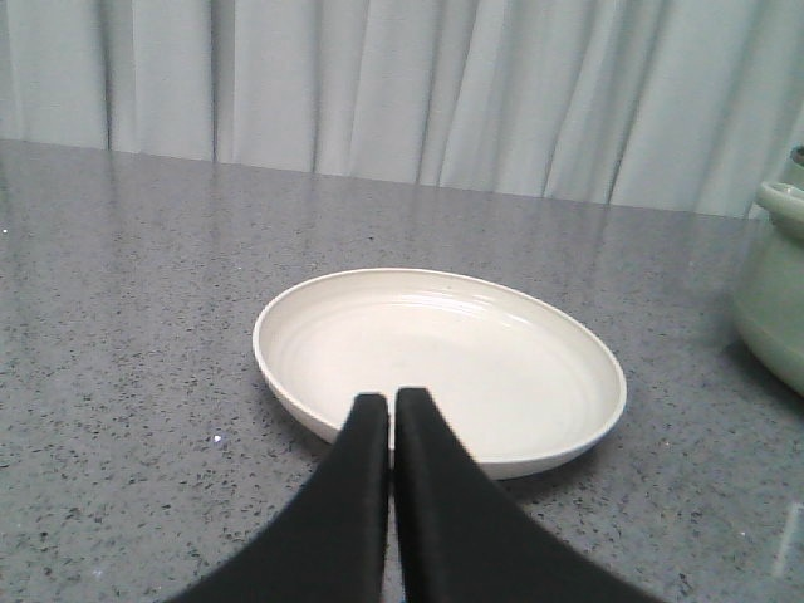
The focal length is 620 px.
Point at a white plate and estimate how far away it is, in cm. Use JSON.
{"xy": [525, 386], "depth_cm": 34.5}
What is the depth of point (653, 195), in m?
0.778
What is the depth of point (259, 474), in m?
0.272
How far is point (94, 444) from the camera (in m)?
0.279
